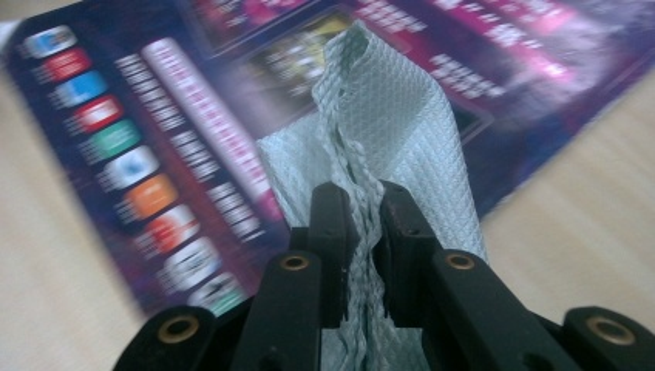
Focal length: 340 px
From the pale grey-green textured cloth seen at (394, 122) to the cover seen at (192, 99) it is 83 mm.
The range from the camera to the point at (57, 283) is 115 mm.
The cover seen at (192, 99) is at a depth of 137 mm.
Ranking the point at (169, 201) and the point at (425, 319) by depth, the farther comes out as the point at (169, 201).
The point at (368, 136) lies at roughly 108 mm from the camera.
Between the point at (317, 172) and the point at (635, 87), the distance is 155 mm.
